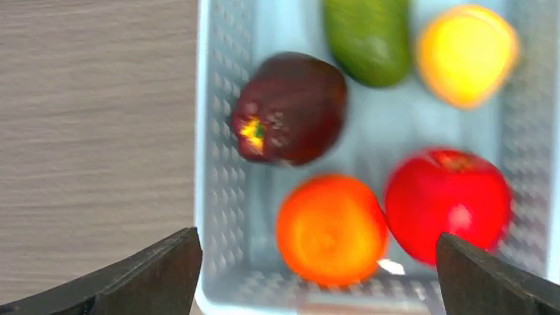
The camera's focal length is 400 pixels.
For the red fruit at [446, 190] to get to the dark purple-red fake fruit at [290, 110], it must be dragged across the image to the left.
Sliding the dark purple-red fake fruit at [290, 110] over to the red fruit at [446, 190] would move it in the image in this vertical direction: down.
